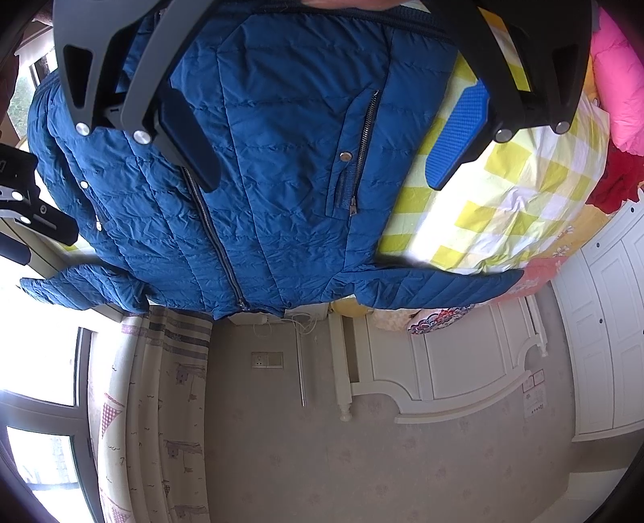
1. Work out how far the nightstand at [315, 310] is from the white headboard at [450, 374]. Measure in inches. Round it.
32
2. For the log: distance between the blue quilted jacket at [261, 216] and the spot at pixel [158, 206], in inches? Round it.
5
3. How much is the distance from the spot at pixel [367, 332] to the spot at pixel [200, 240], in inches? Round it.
43
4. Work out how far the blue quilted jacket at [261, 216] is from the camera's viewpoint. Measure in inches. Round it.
11
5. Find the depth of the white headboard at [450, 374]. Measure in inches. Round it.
44
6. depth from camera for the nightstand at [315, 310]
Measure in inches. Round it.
46
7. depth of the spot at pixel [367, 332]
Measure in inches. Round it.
49
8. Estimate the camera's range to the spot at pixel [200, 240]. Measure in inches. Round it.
12
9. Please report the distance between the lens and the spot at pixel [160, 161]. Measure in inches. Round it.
7
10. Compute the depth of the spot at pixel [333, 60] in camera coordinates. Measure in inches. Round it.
5
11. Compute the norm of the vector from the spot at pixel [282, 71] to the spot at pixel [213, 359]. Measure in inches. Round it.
54
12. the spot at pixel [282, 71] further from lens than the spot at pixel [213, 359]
no
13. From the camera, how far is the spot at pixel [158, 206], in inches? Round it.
9
